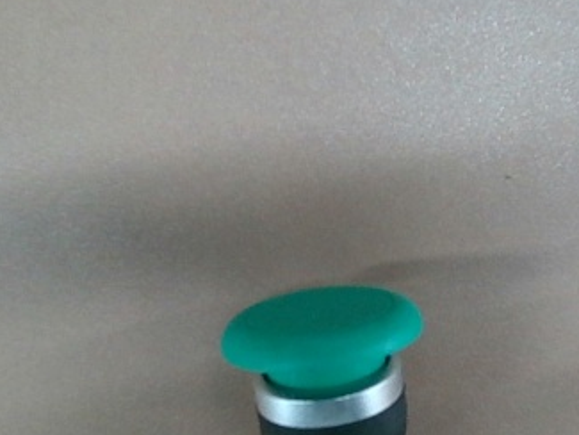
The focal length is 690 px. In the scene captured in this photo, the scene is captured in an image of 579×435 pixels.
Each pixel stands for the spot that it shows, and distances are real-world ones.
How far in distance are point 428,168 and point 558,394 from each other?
2.56 inches

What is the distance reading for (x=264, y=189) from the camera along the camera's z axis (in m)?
0.167

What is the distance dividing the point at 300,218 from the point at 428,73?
4.5cm

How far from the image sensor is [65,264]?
17.7cm

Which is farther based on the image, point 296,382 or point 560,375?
point 560,375

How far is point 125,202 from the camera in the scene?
17.3 centimetres

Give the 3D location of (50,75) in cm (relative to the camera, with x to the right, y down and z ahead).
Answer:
(-5.4, -3.2, 17.2)

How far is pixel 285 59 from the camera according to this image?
0.163 metres

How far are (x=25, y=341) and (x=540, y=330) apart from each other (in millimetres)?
128

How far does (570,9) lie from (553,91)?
0.060 ft

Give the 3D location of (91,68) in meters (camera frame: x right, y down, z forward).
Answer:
(-0.045, -0.034, 0.170)

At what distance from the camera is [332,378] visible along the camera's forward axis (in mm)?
132

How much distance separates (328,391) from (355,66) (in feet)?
0.243

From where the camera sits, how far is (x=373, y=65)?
0.524 ft

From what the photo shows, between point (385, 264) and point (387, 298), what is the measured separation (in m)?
0.023

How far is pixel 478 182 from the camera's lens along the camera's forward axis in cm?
15.9

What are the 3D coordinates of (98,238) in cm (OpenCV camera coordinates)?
(-4.5, 0.5, 17.5)

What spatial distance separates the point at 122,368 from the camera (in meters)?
0.178

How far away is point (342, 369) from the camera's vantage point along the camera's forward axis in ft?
0.432

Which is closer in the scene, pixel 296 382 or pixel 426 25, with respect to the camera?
pixel 296 382
